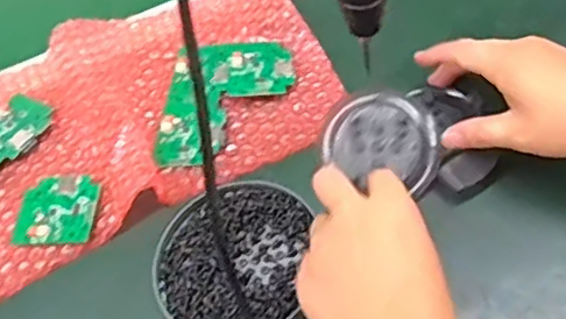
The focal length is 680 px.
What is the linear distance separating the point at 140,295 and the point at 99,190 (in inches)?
3.53

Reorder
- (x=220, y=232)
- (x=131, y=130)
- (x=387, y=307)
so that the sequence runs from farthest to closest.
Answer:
(x=131, y=130) > (x=220, y=232) > (x=387, y=307)

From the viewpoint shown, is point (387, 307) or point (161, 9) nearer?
point (387, 307)

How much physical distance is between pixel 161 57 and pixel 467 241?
0.30m

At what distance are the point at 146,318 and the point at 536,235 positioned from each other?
0.27m

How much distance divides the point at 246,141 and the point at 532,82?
0.23 metres

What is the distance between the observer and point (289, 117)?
0.54 m

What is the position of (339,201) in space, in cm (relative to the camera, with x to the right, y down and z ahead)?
(3.5, 2.6, 41.2)

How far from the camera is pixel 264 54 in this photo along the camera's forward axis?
567 mm

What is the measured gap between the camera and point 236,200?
499mm

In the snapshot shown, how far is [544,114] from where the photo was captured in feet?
1.36

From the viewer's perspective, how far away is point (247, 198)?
498mm

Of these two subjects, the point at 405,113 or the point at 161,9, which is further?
the point at 161,9

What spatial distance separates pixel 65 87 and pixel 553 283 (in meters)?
0.42

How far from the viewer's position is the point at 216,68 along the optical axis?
57.4 cm

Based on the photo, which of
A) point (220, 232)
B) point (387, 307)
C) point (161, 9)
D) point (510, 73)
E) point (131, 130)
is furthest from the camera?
point (161, 9)

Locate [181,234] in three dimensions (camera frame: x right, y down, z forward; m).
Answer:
(-0.069, 0.052, 0.494)

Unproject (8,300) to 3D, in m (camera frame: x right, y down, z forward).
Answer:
(-0.186, 0.096, 0.514)

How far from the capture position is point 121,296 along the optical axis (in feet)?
1.63

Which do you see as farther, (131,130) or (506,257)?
(131,130)

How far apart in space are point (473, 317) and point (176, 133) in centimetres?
26.7

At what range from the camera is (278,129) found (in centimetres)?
53.8

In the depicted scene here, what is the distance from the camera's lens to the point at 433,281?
0.38 meters
